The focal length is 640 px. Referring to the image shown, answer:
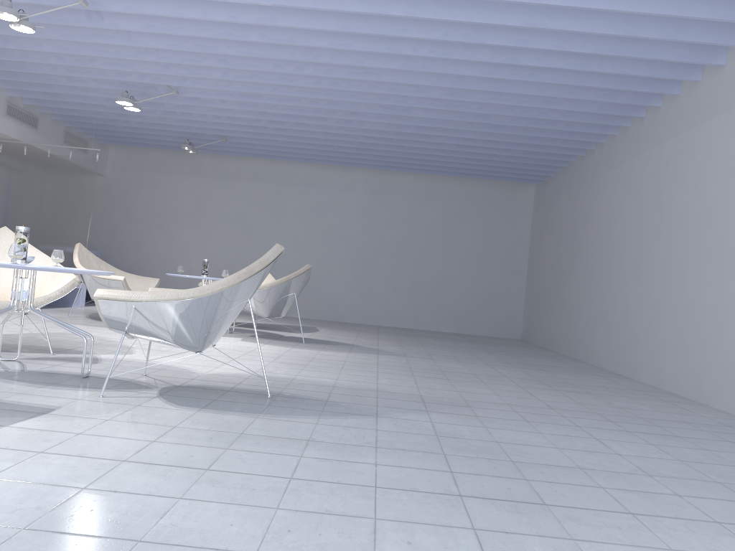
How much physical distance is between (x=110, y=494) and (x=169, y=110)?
6.67 meters

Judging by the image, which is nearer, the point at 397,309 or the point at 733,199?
the point at 733,199

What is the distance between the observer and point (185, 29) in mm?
5075

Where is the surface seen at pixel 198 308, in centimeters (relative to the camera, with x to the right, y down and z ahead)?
(-73, 14, 275)

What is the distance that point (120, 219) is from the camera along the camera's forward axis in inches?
411

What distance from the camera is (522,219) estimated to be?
33.9 ft

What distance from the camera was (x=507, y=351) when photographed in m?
7.44

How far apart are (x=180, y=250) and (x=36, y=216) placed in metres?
2.78

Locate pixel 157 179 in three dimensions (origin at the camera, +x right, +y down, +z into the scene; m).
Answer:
(-3.45, -1.59, 10.46)

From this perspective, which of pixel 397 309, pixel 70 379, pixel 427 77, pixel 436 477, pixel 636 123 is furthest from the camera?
pixel 397 309

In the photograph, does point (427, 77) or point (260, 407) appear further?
point (427, 77)

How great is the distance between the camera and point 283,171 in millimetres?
10420

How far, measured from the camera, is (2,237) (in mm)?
4203

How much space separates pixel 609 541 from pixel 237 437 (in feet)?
4.21

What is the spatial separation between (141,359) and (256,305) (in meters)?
1.98

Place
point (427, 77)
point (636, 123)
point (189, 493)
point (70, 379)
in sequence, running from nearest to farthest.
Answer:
1. point (189, 493)
2. point (70, 379)
3. point (427, 77)
4. point (636, 123)

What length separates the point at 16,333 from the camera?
469 centimetres

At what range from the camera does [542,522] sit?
171cm

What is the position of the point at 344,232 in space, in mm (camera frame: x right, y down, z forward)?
(-380, -708, 10375)

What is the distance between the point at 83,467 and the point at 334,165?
8.93 meters

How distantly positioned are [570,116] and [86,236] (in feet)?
19.1

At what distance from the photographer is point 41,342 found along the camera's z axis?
4.32 m

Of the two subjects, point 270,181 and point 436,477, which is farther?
point 270,181
